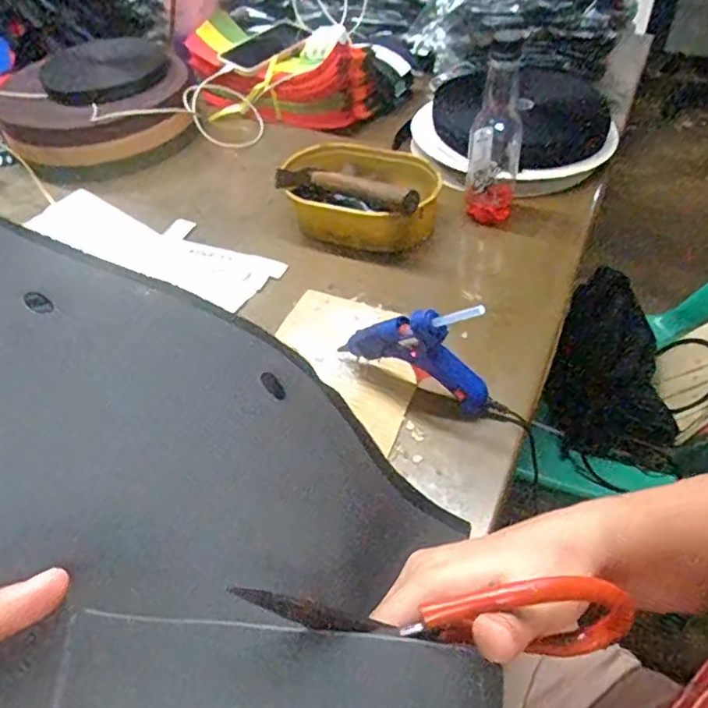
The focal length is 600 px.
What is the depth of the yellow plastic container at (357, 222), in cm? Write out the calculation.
Endpoints: (280, 166), (438, 198)
True size ≈ 19.2 cm
Apparent size = √((438 − 280)² + (198 − 166)²) = 161 px
Depth = focal length × true size / apparent size = 600 × 19.2 / 161 = 71.6 cm
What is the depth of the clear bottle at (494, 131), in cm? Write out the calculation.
Endpoints: (502, 60), (487, 225)
True size ≈ 19.0 cm
Apparent size = √((502 − 487)² + (225 − 60)²) = 166 px
Depth = focal length × true size / apparent size = 600 × 19.0 / 166 = 68.7 cm
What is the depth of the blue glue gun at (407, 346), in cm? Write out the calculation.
Endpoints: (338, 348), (489, 407)
True size ≈ 14.0 cm
Apparent size = √((489 − 338)² + (407 − 348)²) = 162 px
Depth = focal length × true size / apparent size = 600 × 14.0 / 162 = 51.9 cm
